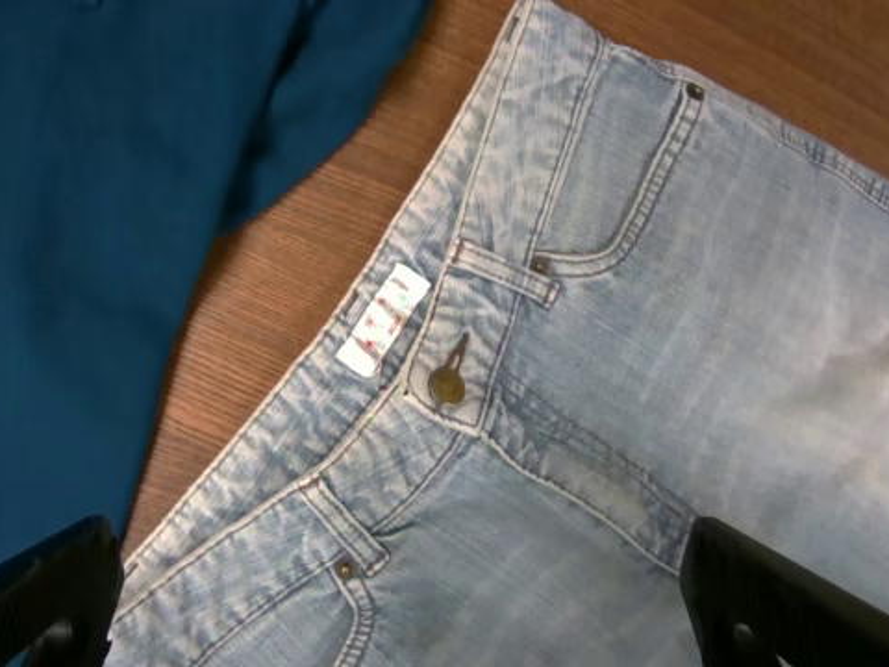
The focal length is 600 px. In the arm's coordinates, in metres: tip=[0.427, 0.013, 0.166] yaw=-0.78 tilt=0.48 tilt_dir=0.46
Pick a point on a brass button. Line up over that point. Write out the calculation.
Brass button: at (445, 378)
Going straight down, the gripper lands at: (339, 408)
Offset right in the picture: about 0.049 m
Offset up in the picture: about 0.013 m
Picture right, in the arm's axes = (cos(yaw), sin(yaw)) = (cos(-0.78), sin(-0.78)) = (0.711, -0.703)
Picture up, in the arm's axes = (-sin(yaw), cos(yaw)) = (0.703, 0.711)
Move = offset right * picture right + offset up * picture up = 0.049 * (0.711, -0.703) + 0.013 * (0.703, 0.711) = (0.044, -0.025) m
Target = tip + move = (0.427, 0.013) + (0.044, -0.025) = (0.471, -0.012) m
Distance to move = sqrt(0.044^2 + (-0.025)^2) = 0.051 m
Lined up before moving (within 0.02 m)? 0.051 >= 0.02, so no
